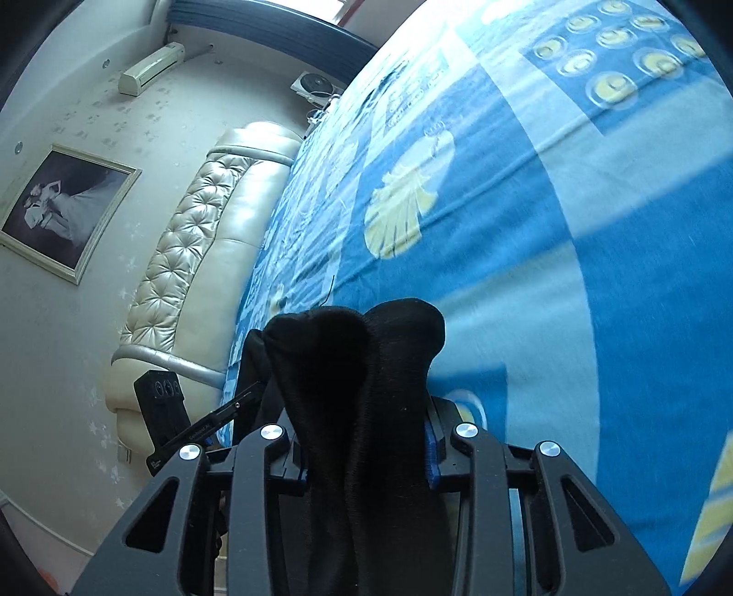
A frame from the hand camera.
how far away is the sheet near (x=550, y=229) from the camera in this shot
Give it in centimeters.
10.6 centimeters

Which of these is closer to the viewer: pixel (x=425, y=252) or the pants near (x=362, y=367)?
the pants near (x=362, y=367)

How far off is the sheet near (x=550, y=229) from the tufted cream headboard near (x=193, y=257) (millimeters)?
1408 millimeters

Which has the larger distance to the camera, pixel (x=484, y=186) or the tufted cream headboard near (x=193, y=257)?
the tufted cream headboard near (x=193, y=257)

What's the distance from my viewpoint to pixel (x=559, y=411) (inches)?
3.2 inches

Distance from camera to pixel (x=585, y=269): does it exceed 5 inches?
no

